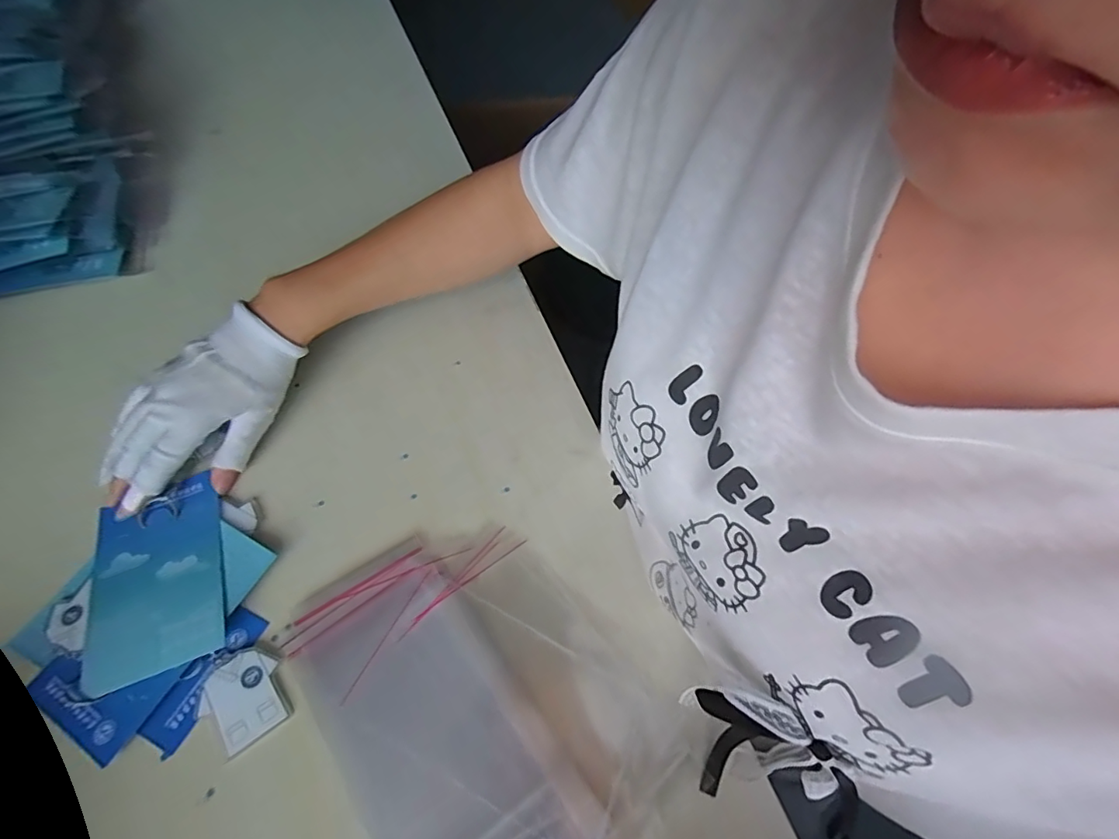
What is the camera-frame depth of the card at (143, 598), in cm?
34.1
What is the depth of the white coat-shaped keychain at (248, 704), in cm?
30.7
